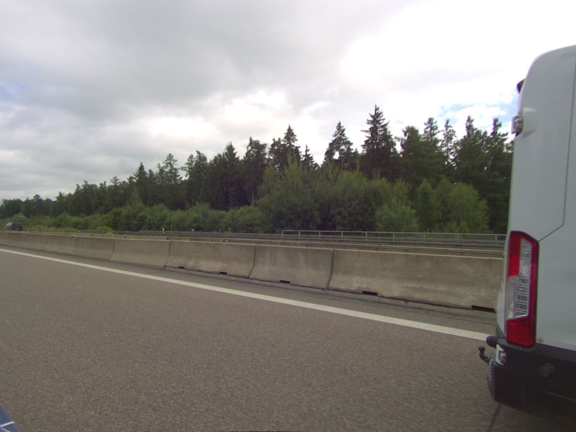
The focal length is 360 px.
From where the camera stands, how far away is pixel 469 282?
7.32ft

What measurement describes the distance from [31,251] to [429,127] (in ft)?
69.3

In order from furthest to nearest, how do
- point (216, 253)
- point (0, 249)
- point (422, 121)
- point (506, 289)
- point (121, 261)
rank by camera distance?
point (0, 249) → point (121, 261) → point (216, 253) → point (422, 121) → point (506, 289)

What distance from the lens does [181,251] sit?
10.2m

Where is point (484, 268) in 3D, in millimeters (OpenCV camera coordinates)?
(1141, 294, 2184)

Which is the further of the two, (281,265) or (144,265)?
(144,265)

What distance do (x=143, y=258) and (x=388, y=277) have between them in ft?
34.0

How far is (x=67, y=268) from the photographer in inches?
440

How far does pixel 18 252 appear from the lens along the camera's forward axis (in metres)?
17.3

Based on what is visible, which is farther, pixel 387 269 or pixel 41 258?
pixel 41 258

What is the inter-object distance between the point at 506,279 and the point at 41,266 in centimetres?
1361

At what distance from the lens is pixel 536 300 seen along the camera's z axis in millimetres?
2058

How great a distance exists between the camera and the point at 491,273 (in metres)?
2.17

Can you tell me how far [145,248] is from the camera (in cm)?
1135

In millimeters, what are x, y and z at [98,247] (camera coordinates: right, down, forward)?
(-7302, 1172, 13378)

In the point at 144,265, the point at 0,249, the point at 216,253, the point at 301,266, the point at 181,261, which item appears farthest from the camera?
the point at 0,249

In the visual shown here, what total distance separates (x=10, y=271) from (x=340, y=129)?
39.7 feet

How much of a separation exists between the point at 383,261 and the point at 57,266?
1278 cm

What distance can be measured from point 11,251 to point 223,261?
15850mm

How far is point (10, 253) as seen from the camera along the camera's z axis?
17.2 meters

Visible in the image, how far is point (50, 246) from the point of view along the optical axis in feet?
54.7

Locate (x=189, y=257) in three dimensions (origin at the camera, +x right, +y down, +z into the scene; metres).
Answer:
(-2.80, 1.14, 9.96)

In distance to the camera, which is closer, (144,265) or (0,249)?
(144,265)
